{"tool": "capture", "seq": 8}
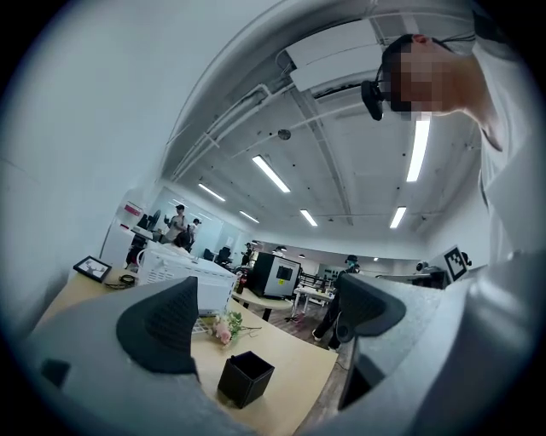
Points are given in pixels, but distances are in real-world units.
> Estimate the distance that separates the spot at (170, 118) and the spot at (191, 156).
About 2.07 m.
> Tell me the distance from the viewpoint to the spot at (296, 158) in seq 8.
About 3.11 m.
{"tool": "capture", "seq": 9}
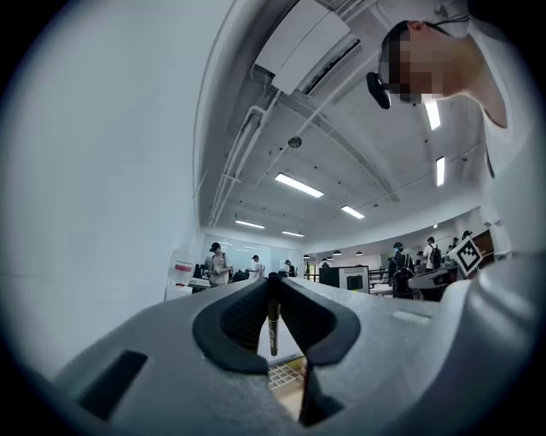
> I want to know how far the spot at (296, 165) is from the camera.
About 3.20 m.
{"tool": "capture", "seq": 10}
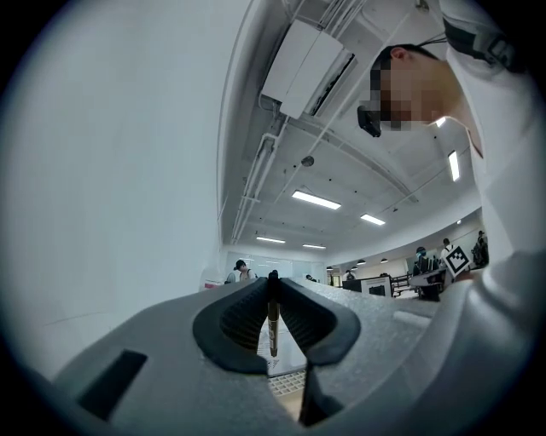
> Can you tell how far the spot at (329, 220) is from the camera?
About 5.15 m.
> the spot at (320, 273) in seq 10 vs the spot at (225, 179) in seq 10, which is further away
The spot at (320, 273) in seq 10.
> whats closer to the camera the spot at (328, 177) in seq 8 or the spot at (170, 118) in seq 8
The spot at (170, 118) in seq 8.
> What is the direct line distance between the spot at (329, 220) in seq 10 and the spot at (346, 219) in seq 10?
About 0.72 m.
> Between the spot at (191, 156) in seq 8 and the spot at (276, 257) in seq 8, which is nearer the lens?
The spot at (276, 257) in seq 8.
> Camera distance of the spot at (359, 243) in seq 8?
About 4.57 m.
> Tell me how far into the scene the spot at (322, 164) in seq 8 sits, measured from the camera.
About 2.99 m.
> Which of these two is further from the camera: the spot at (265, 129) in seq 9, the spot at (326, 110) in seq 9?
The spot at (265, 129) in seq 9.
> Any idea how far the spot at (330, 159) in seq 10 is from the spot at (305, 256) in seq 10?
About 4.34 m.
